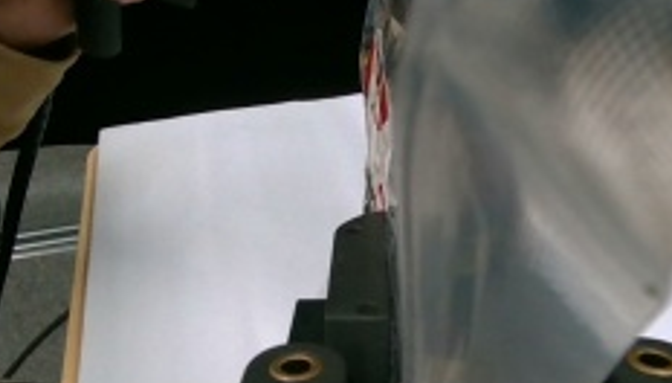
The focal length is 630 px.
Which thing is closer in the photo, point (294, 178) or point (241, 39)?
point (294, 178)

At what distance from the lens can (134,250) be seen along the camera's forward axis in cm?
47.0

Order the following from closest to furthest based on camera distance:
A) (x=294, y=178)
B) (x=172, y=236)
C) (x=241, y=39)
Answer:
(x=172, y=236) → (x=294, y=178) → (x=241, y=39)

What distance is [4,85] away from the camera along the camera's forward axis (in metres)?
0.390

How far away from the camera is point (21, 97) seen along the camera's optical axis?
1.317 feet

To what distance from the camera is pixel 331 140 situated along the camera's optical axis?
0.564m

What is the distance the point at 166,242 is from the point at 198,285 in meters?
0.053

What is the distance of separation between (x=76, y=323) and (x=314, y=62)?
63.8cm

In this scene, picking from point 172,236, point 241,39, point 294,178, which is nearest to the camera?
point 172,236

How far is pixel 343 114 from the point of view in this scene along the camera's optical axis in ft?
1.955

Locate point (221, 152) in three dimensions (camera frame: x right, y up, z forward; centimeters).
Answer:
(-9.8, 3.4, 55.9)

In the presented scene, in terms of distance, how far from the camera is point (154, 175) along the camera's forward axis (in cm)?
53.9

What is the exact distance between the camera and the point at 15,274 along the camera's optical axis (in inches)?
55.85

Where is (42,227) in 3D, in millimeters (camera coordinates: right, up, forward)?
(-688, -87, 1528)

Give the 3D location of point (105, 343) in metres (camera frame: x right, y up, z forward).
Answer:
(-0.145, -0.097, 0.407)

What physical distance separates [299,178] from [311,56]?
1.615 ft

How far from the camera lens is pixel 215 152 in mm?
559

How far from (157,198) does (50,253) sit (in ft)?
3.528

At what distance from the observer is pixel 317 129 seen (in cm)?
58.1

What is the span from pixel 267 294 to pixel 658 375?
1.232 feet

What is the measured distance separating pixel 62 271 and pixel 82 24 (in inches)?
46.08

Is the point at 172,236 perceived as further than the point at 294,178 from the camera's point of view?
No
